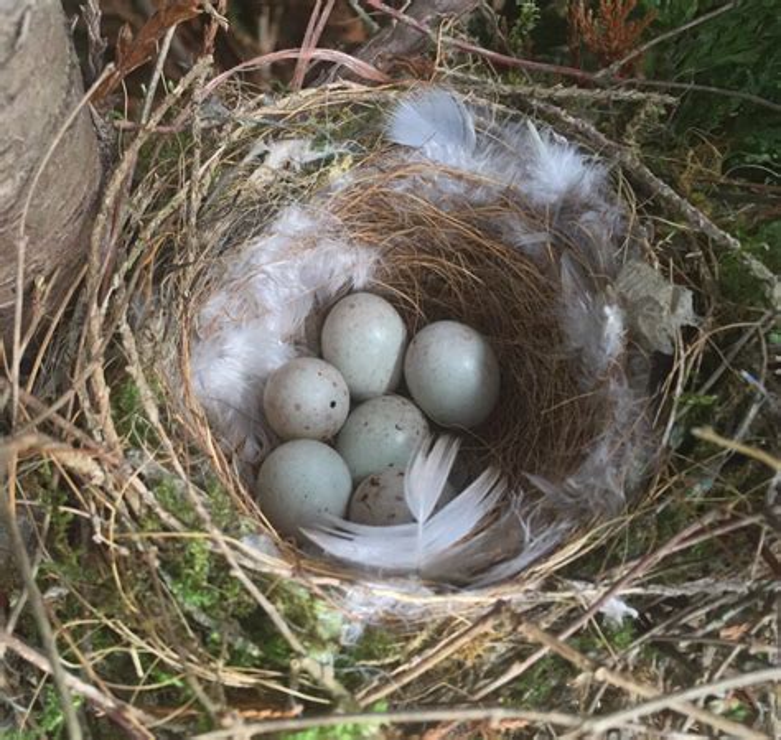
How wide is the speckled egg at 452,374, for grasping purposes?
0.8 inches

How wide is the bird egg at 364,343, for grasping purposes?
0.7 inches

What's your best estimate of how long the spotted eggshell at 386,500 is?
A) 0.8 inches
B) 0.4 inches
C) 1.8 inches
A

